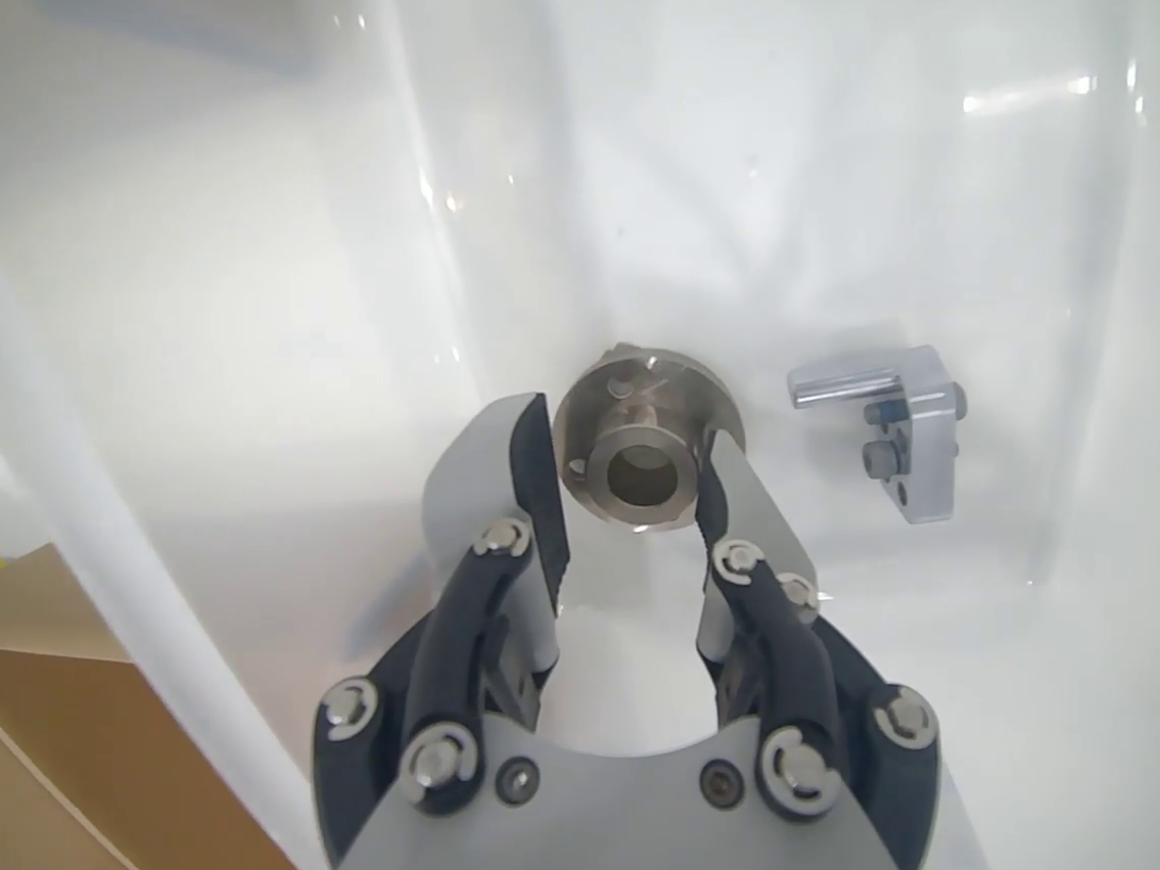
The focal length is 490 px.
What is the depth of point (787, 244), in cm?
11.5
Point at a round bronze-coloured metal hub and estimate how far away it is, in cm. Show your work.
Pixel: (645, 442)
Edge pixels: (592, 513), (694, 360)
Apparent size = √((694 - 592)² + (513 - 360)²) = 184 px
Real size ≈ 4.7 cm
Depth = focal length · real size / apparent size = 490 · 4.7 / 184 = 12.5 cm
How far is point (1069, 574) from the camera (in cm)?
13.8
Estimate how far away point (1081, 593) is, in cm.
14.0
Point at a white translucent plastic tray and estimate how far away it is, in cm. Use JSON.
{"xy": [254, 307], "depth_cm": 8.1}
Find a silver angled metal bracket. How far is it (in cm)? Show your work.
Pixel: (905, 442)
Edge pixels: (861, 453), (946, 370)
Apparent size = √((946 - 861)² + (453 - 370)²) = 119 px
Real size ≈ 2.7 cm
Depth = focal length · real size / apparent size = 490 · 2.7 / 119 = 11.1 cm
